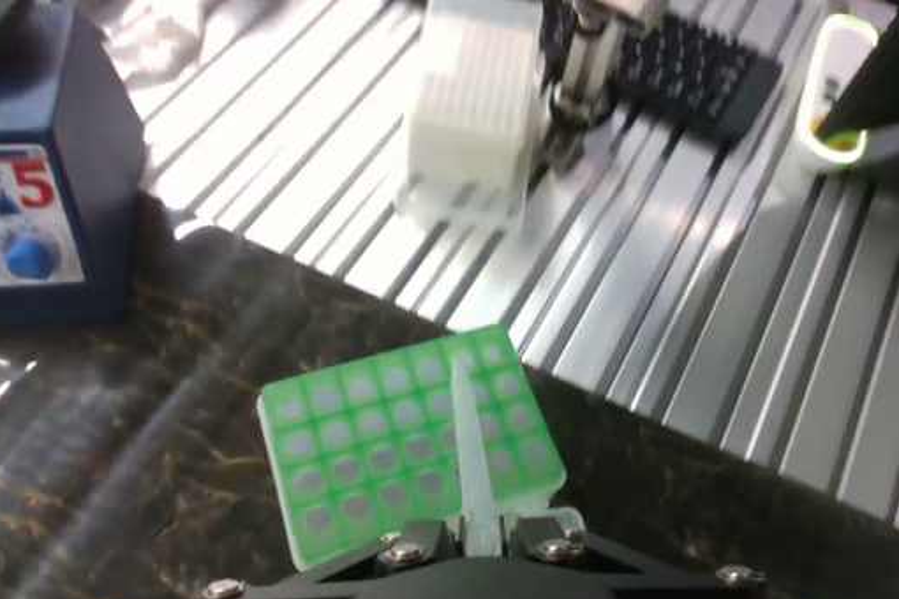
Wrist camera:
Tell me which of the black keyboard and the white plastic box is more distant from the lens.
Looks like the black keyboard.

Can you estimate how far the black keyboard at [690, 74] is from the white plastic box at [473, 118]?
Approximately 0.221 m.

